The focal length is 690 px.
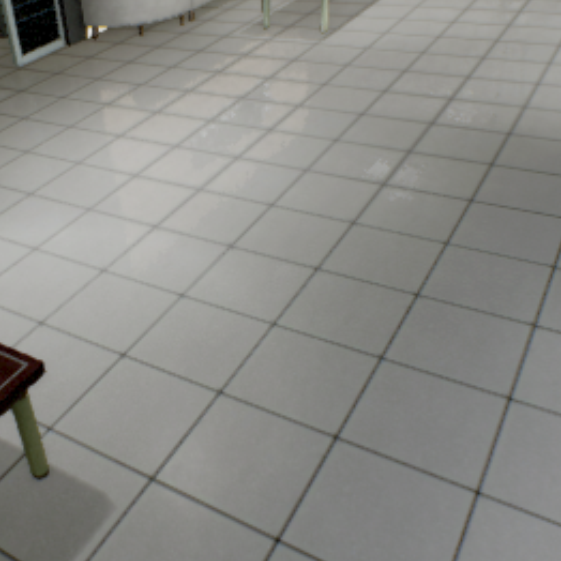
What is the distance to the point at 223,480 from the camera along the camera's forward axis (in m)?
2.50

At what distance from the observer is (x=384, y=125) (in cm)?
507

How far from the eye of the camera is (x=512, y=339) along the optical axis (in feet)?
10.4

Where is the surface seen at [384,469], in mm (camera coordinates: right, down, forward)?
(341, 668, 2569)

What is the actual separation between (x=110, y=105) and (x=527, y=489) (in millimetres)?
4326

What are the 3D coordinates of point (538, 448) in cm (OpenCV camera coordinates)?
(88, 59, 268)

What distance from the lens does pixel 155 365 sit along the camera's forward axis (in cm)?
298

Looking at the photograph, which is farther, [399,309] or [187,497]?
[399,309]

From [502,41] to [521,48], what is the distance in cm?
23

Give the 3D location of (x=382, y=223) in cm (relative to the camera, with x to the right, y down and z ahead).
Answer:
(52, -32, 396)

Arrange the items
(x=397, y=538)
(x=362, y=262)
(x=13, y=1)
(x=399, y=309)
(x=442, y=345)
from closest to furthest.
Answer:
1. (x=397, y=538)
2. (x=442, y=345)
3. (x=399, y=309)
4. (x=362, y=262)
5. (x=13, y=1)

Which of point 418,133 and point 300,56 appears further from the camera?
point 300,56

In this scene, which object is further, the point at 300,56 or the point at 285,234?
the point at 300,56

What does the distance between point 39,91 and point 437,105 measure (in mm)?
3383

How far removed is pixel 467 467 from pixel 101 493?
130cm

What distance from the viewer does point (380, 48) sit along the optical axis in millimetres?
6511

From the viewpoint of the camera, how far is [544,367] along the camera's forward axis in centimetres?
303

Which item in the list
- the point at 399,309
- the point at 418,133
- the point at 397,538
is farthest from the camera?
the point at 418,133

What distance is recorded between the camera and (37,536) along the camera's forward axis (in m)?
2.26

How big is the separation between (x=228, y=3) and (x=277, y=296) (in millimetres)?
5909

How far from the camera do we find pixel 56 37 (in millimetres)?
6898

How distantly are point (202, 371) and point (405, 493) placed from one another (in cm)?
95

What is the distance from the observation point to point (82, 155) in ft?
15.6
